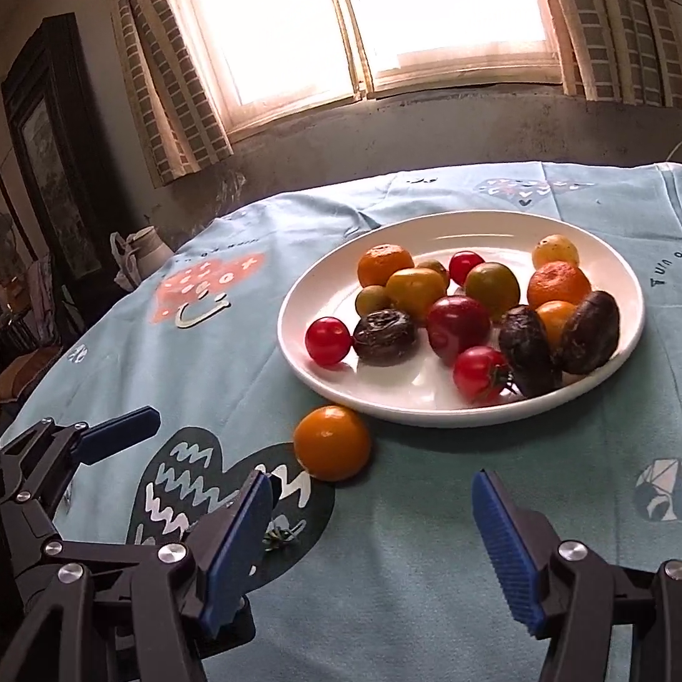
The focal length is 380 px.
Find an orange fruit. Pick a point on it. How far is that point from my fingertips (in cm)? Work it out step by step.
Where the fingertips would meet: pixel (377, 484), depth ~ 12.9 cm
Orange fruit: pixel (333, 445), depth ~ 18.0 cm
Ahead = object depth - fingertip depth = 18.0 - 12.9 = 5.1 cm
Right of the fingertips ~ -2.1 cm
Down from the fingertips ~ -0.5 cm
Distance = sqrt(ahead**2 + right**2 + down**2) = sqrt(5.1**2 + (-2.1)**2 + (-0.5)**2) = 5.5 cm
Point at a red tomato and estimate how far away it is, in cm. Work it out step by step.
Pixel: (329, 341)
Opposite edges: (310, 324), (343, 357)
Apparent size = sqrt((343 - 310)**2 + (357 - 324)**2) = 47 px
Actual size ~ 3.0 cm
Depth = focal length * actual size / apparent size = 380 * 3.0 / 47 = 24.3 cm
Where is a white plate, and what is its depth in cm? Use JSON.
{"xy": [416, 391], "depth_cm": 22.4}
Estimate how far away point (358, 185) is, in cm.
60.1
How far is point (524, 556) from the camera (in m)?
0.075
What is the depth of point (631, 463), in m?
0.155
